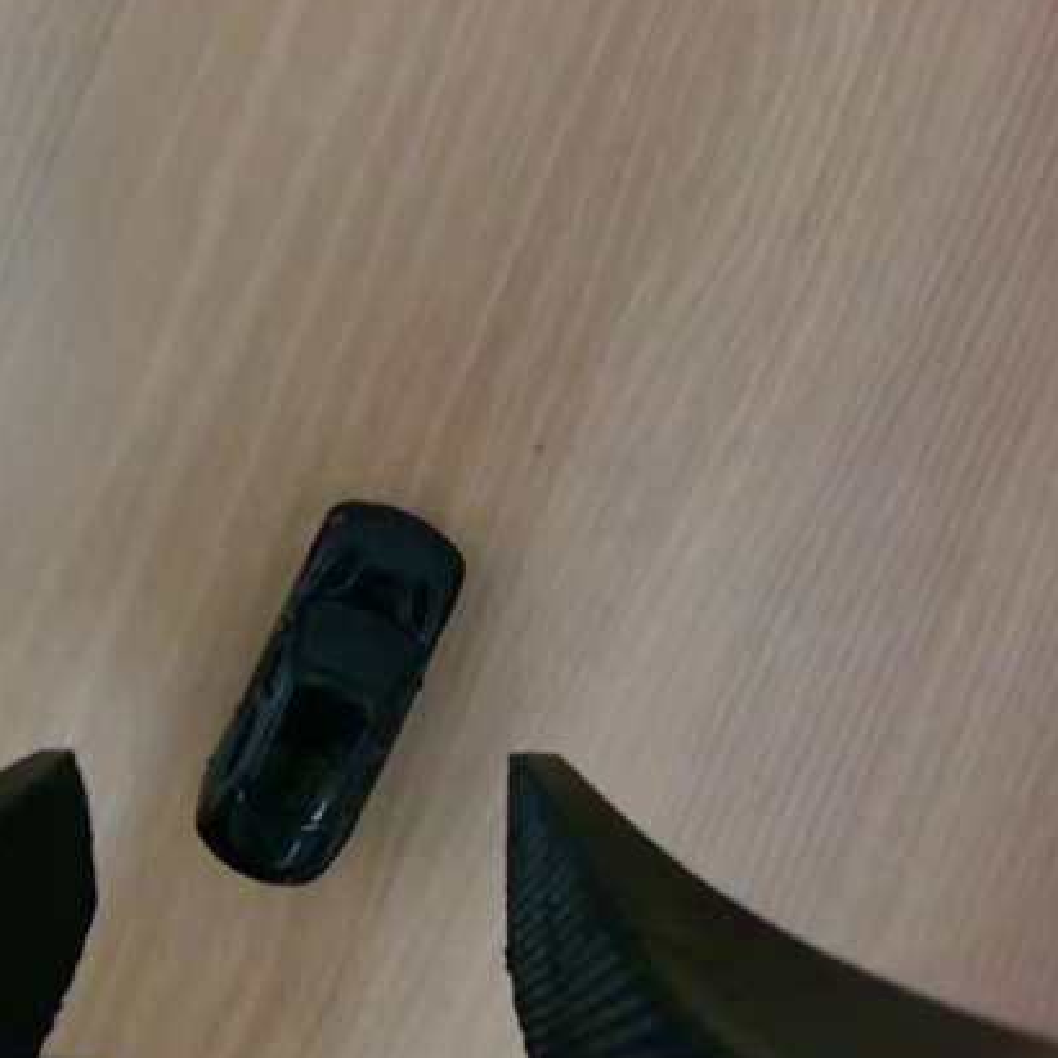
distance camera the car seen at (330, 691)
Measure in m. 0.183 meters
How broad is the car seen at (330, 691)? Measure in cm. 3.0 centimeters
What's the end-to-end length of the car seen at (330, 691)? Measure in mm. 74 millimeters
